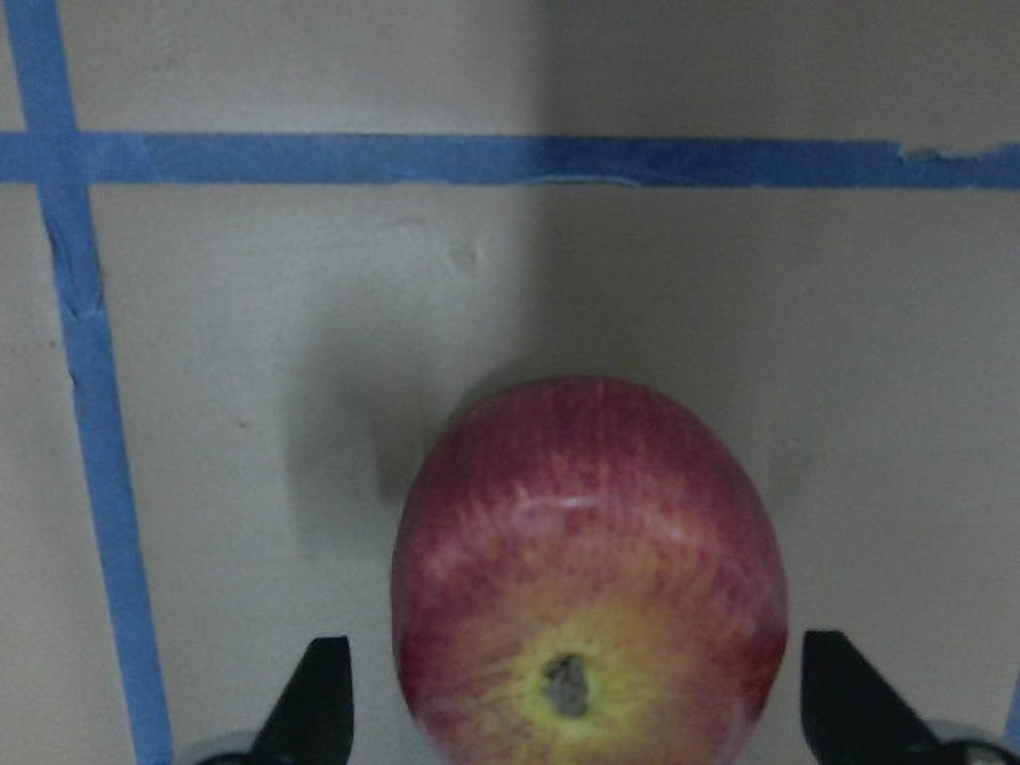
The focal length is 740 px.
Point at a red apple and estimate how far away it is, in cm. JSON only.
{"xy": [590, 585], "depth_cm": 11.5}
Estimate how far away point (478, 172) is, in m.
0.151
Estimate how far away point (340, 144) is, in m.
0.148
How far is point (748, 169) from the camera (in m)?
0.154
